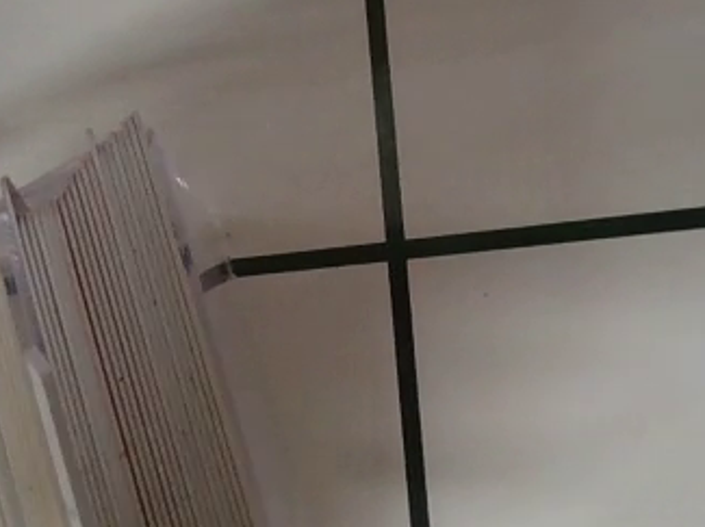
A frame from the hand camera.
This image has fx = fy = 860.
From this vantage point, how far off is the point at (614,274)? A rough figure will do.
roughly 162 mm
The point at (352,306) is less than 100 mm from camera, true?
nope
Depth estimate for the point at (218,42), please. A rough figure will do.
roughly 188 mm
